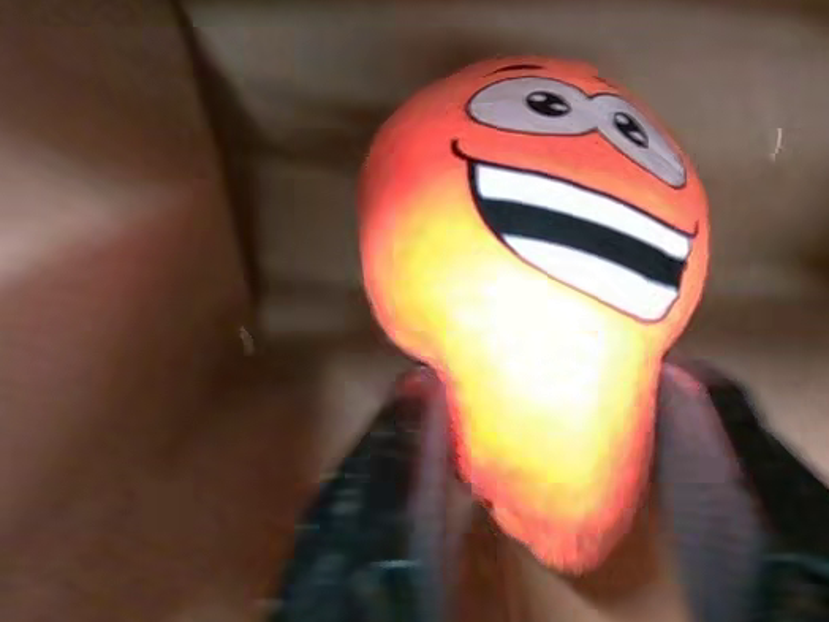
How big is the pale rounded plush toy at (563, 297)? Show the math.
Real size ≈ 7.3 cm
Edges: (447, 78), (650, 461)
Apparent size = √((650 − 447)² + (461 − 78)²) = 433 px
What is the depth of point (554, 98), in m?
0.109
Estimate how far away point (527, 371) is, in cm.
8.5
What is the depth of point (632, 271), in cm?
8.8
